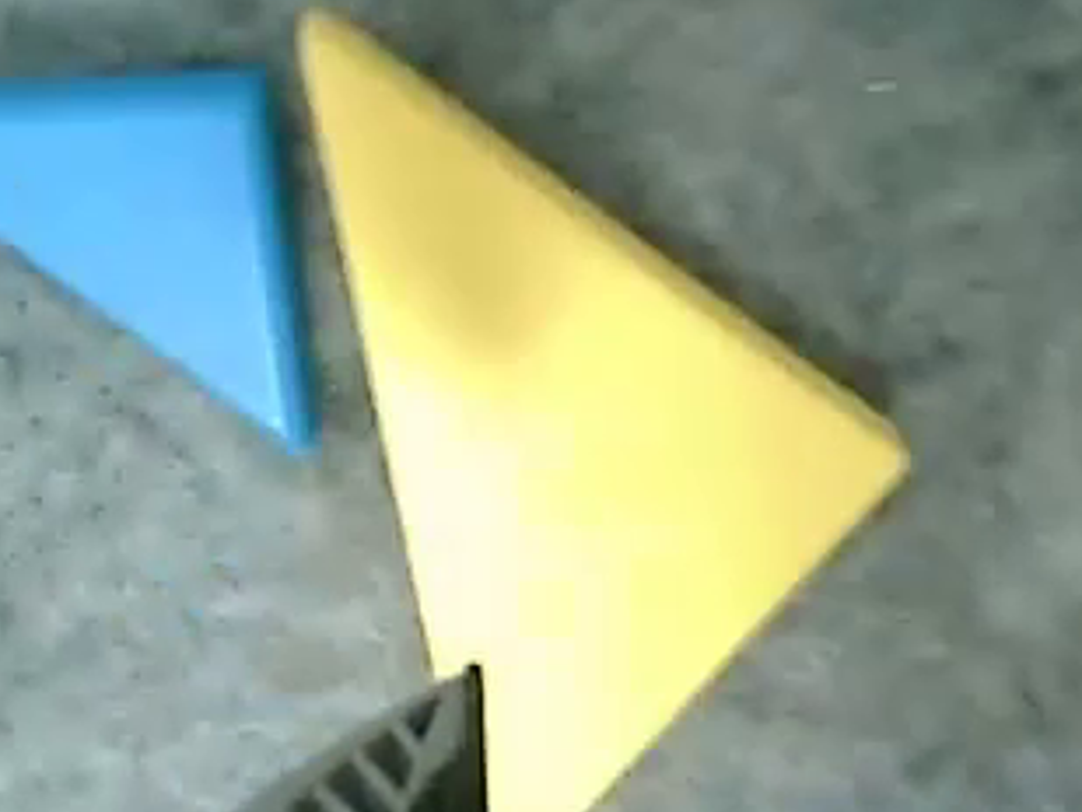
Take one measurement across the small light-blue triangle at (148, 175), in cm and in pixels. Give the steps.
Actual size ≈ 2.5 cm
Endpoints: (67, 289), (227, 67)
Size in the image = √((227 - 67)² + (289 - 67)²) = 274 px
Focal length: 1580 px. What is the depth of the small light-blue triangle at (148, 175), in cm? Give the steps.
Depth = focal length · actual size / size in the image = 1580 · 2.5 / 274 = 14.4 cm
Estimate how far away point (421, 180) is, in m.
0.14
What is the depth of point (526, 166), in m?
0.14
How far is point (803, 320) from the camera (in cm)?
15.1
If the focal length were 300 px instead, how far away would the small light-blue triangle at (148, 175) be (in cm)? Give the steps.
Depth = focal length · actual size / size in the image = 300 · 2.5 / 274 = 2.7 cm
